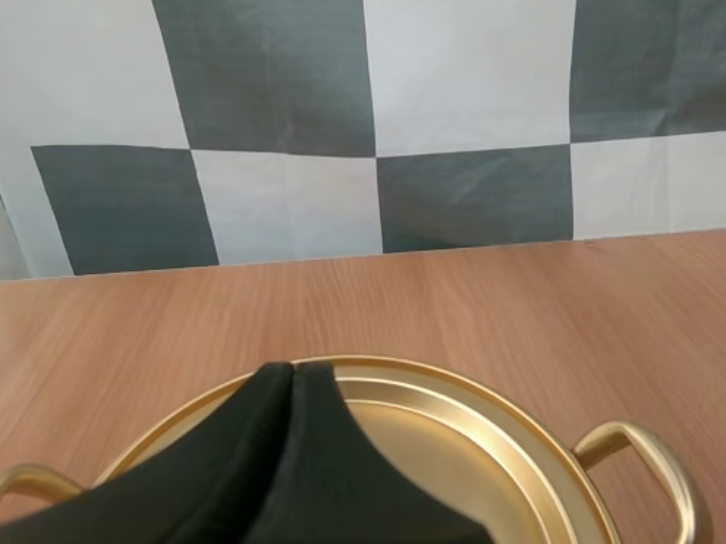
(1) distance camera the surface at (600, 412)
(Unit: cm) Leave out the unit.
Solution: 30.6
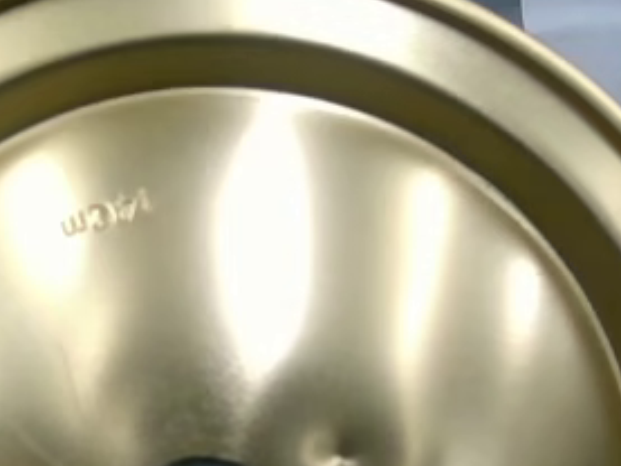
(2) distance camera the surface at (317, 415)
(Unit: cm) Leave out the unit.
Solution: 14.9
